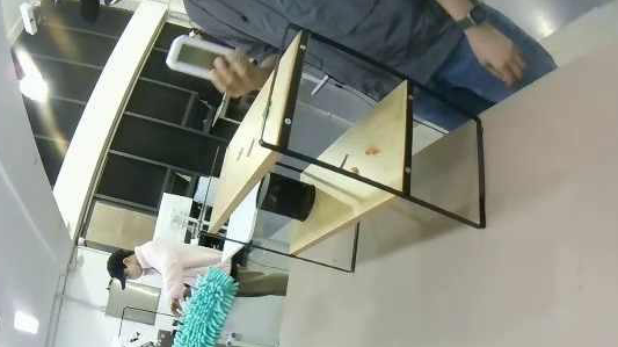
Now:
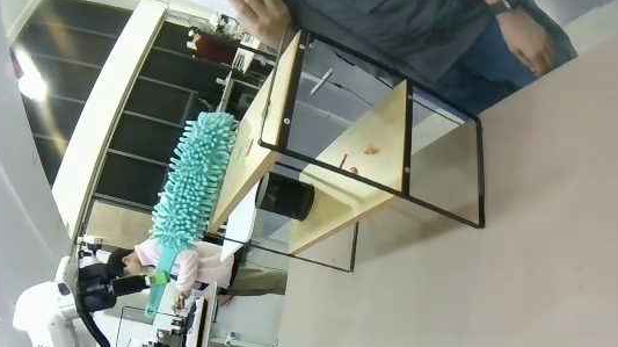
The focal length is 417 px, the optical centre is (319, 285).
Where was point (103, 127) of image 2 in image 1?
[104, 127]
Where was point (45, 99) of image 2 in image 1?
[46, 100]
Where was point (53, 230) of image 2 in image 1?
[54, 230]
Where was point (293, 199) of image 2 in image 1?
[294, 199]
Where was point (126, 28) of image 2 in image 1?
[127, 29]
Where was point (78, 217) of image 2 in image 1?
[79, 218]
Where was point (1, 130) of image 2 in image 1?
[2, 131]
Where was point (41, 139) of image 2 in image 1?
[42, 140]
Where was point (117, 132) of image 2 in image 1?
[118, 133]
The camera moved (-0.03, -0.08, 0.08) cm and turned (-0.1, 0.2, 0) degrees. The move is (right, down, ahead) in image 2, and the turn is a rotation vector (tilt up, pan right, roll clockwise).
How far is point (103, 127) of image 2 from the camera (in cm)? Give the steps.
In image 1: (104, 127)
Lens distortion: too large to triangulate
Estimated depth ~ 500.8 cm
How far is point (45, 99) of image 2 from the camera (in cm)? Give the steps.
In image 1: (46, 100)
Lens distortion: too large to triangulate
Estimated depth ~ 457.2 cm
